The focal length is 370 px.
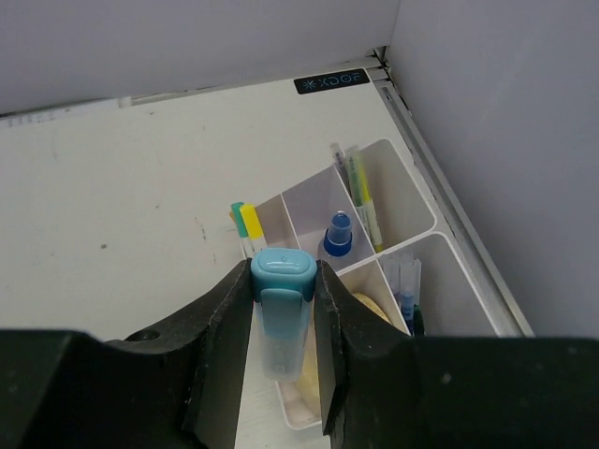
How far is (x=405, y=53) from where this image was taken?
1.786ft

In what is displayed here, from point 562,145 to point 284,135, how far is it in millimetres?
309

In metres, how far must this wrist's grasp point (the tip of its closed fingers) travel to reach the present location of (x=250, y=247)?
0.182

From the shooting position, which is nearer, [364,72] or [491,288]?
[491,288]

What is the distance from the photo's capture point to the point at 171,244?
1.347 feet

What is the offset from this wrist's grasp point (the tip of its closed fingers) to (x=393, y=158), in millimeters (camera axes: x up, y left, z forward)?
(77, -86, 163)

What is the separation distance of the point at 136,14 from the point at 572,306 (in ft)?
1.941

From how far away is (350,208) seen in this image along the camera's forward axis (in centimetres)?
30.9

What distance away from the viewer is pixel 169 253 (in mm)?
405

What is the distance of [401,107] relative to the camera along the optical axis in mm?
543

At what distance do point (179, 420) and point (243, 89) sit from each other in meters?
0.534

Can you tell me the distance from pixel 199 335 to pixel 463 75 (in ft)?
1.517

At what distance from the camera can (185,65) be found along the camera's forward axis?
1.746ft

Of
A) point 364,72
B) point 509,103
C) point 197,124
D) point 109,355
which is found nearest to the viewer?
point 109,355

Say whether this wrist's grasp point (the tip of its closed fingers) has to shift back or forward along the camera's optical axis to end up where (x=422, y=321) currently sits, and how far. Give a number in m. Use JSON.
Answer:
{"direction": "forward", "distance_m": 0.148}

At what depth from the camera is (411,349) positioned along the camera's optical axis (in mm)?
34

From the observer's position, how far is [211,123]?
0.499 meters

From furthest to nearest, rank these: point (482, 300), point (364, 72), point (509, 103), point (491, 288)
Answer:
point (364, 72) → point (491, 288) → point (509, 103) → point (482, 300)

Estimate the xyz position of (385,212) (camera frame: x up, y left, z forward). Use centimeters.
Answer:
(1.7, -8.2, 35.4)

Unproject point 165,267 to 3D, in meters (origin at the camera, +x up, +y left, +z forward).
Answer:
(-0.040, 0.146, 0.397)

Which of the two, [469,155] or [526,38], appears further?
[469,155]

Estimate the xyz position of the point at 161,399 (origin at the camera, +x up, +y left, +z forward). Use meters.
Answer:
(-0.026, 0.021, 0.055)

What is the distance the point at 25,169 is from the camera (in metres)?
0.460

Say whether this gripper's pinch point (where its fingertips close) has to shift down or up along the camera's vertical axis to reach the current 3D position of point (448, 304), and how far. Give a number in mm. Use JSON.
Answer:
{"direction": "down", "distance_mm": 39}

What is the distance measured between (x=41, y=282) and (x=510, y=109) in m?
0.524

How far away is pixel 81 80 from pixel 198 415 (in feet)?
1.918

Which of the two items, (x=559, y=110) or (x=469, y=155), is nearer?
(x=559, y=110)
